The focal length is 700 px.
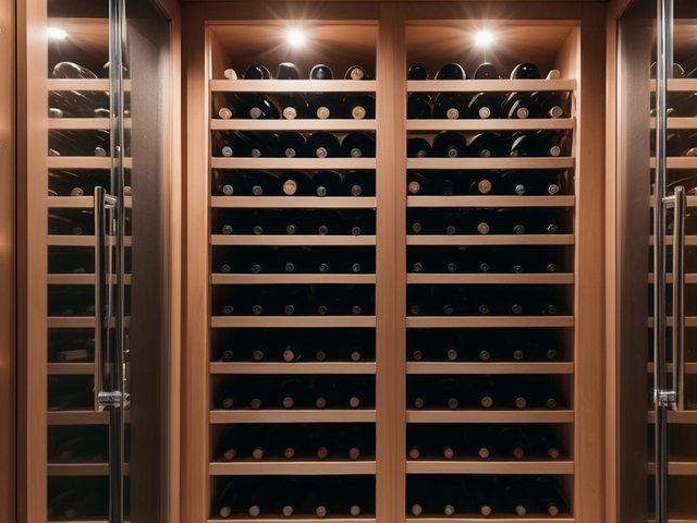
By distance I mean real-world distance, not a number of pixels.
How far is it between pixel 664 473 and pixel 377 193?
1.36m

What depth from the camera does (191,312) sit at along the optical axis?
2627 mm

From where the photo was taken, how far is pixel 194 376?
2606mm

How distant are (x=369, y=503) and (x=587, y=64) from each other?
6.08 feet

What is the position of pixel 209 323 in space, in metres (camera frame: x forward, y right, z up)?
(2.63, -0.51, -0.23)

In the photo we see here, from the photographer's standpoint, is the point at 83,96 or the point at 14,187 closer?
the point at 14,187

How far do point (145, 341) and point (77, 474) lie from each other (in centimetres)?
60

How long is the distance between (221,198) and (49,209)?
108 cm

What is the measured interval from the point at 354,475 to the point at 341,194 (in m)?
1.12

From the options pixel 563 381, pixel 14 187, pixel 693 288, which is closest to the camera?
pixel 14 187

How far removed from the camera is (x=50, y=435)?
1.58m

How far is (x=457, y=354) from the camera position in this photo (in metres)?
2.70

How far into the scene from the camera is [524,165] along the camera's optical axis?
2608mm

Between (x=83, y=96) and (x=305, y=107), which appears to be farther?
(x=305, y=107)

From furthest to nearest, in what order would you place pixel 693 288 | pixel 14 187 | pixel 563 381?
pixel 563 381, pixel 693 288, pixel 14 187

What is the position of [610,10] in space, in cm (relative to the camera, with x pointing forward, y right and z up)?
(259, 96, 91)

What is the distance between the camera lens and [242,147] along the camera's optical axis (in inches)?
111

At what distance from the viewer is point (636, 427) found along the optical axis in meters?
2.23

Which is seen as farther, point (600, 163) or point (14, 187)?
point (600, 163)

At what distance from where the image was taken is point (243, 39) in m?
2.87

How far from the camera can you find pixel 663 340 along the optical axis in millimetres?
1956

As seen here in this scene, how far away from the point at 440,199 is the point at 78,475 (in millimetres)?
1523

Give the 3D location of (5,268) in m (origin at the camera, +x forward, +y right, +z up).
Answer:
(1.43, -0.67, -0.02)
